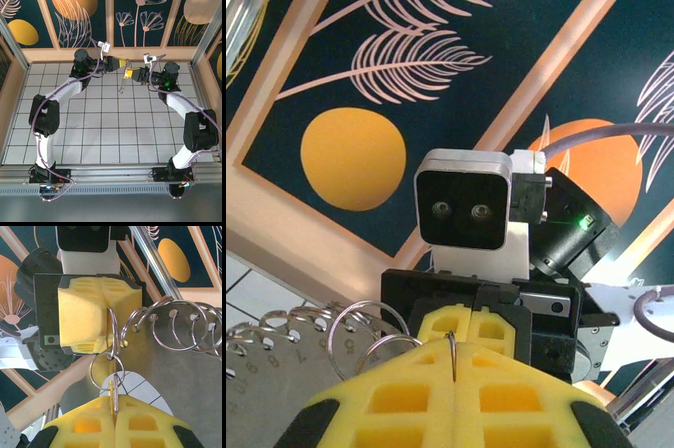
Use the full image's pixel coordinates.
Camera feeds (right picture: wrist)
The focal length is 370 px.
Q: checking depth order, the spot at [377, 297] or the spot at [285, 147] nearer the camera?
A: Closer: the spot at [285, 147]
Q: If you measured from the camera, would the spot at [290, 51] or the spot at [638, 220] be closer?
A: The closer one is the spot at [290, 51].
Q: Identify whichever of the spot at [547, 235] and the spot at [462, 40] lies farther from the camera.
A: The spot at [462, 40], it's more distant.
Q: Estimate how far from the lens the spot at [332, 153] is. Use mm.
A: I'd say 622 millimeters.
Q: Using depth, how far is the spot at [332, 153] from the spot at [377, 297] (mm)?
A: About 282 millimeters apart.
